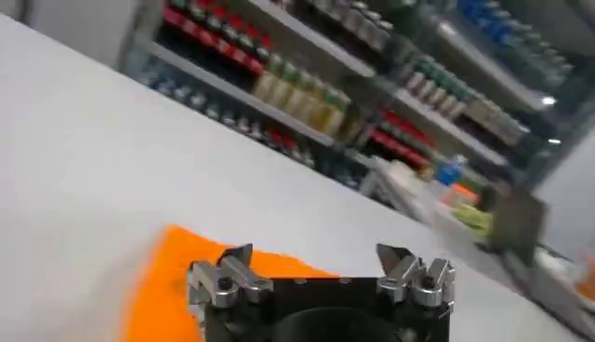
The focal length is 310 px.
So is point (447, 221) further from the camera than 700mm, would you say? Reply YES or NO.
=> YES.
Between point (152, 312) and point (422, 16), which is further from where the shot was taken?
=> Point (422, 16).
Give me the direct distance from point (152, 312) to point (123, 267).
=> 48mm.
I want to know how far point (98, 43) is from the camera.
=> 1649mm.
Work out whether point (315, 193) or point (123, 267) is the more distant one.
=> Point (315, 193).
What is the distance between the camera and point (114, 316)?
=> 214mm.
